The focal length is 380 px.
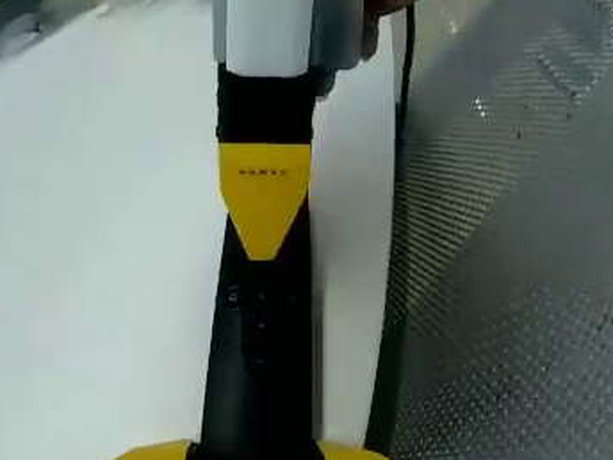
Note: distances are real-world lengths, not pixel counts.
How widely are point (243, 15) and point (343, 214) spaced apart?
12.2 centimetres

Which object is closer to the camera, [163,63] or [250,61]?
[250,61]

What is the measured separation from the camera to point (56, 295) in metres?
0.146

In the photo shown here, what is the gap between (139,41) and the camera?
0.319 m

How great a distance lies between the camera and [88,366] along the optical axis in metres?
0.127

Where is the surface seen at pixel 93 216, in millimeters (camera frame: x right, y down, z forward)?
(-111, -8, 176)

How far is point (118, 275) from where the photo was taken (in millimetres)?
155

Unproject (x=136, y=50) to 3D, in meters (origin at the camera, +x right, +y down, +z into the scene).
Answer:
(-0.157, -0.176, 0.306)

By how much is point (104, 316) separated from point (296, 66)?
0.128 m

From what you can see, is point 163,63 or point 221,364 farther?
point 163,63

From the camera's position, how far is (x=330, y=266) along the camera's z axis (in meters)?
0.165

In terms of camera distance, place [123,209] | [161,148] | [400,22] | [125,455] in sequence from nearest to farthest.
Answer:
1. [125,455]
2. [123,209]
3. [161,148]
4. [400,22]

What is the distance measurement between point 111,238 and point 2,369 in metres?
0.086

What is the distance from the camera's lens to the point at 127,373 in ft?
0.419

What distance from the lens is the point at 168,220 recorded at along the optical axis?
178 millimetres

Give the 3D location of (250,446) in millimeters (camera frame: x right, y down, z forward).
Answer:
(-15, 63, 96)

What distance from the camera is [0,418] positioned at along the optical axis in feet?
0.343

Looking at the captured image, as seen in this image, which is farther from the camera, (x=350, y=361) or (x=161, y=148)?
(x=161, y=148)

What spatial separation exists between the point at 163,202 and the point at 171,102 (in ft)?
0.327

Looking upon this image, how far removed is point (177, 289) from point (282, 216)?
0.226 ft

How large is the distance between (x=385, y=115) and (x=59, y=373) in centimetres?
24.0

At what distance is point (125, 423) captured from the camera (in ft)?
0.378

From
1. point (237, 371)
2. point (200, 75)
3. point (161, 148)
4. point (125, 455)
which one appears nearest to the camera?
point (125, 455)
